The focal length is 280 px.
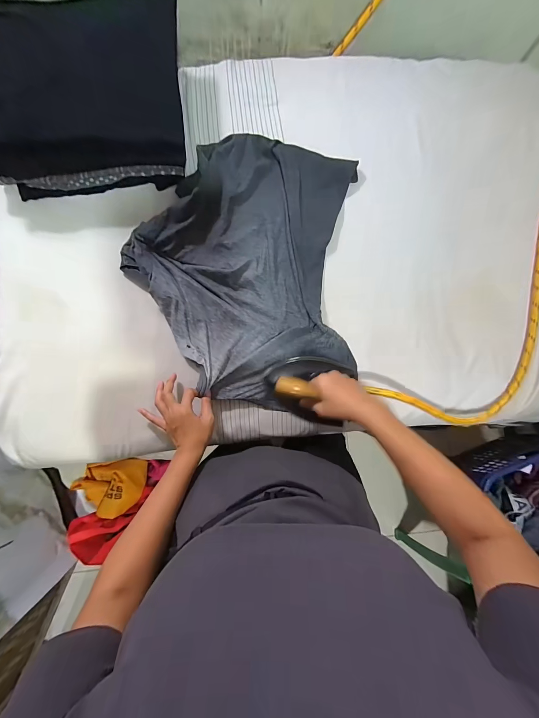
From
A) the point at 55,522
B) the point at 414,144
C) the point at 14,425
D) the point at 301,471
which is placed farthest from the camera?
the point at 55,522

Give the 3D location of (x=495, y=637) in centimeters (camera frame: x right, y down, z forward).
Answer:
(20.4, 25.2, 25.5)

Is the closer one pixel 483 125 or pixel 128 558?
pixel 128 558

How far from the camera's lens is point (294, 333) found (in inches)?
23.50

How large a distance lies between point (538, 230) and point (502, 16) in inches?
18.12

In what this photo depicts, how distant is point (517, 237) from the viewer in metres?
0.62

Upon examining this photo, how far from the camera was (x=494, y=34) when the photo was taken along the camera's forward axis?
62.7 cm

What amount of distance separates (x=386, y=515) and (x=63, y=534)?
51.33 inches

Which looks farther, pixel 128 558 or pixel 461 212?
pixel 461 212

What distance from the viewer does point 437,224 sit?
0.63 metres

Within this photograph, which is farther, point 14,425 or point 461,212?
point 461,212

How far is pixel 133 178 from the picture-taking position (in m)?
0.56

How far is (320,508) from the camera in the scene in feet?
1.17

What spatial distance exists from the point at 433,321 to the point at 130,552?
70.3 cm

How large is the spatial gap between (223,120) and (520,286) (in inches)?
28.84

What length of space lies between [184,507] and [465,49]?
3.717ft

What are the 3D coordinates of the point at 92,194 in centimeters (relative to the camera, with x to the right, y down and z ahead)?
(-36.2, -33.7, 57.7)

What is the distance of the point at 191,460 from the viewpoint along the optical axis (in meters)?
0.48

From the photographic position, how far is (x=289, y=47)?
0.67m

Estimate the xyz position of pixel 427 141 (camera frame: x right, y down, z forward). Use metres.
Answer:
(0.337, -0.464, 0.602)

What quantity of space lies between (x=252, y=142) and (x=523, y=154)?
557 millimetres

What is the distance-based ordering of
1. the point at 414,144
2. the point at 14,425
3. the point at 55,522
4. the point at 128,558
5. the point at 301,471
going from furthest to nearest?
the point at 55,522 > the point at 414,144 > the point at 14,425 > the point at 301,471 > the point at 128,558

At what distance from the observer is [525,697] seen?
22.7 cm
